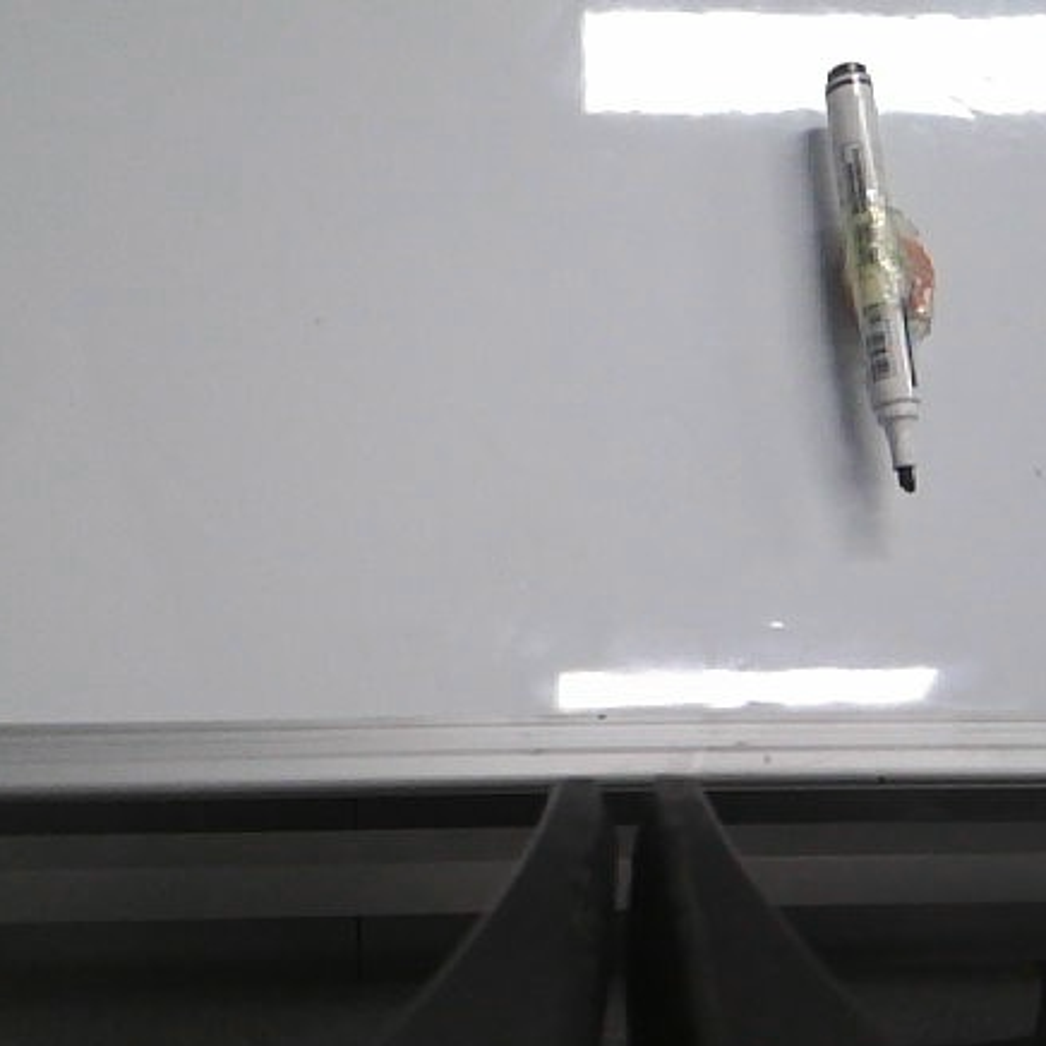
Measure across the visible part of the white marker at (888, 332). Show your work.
True span: about 13.2 cm
Edges: (838, 64), (916, 477)
Span in pixels = sqrt((916 - 838)^2 + (477 - 64)^2) = 420 px
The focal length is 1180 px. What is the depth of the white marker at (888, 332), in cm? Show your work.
Depth = focal length * true span / span in pixels = 1180 * 13.2 / 420 = 37.1 cm
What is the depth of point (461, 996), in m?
0.076
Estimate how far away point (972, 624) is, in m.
0.359
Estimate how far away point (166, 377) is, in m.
0.345
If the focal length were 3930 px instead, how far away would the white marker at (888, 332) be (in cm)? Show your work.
Depth = focal length * true span / span in pixels = 3930 * 13.2 / 420 = 123.5 cm
